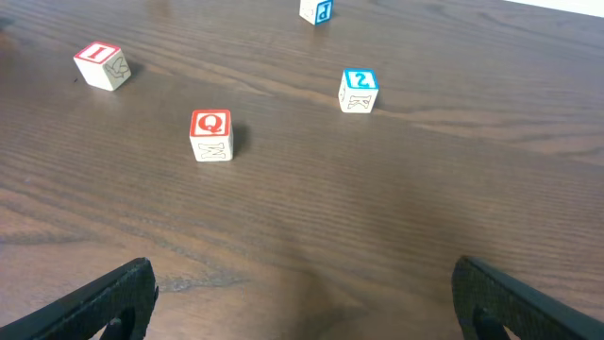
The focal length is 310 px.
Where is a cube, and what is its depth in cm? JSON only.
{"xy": [99, 59], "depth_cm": 27.7}
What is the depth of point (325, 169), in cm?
26.2
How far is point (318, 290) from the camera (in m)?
0.202
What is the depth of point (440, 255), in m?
0.224
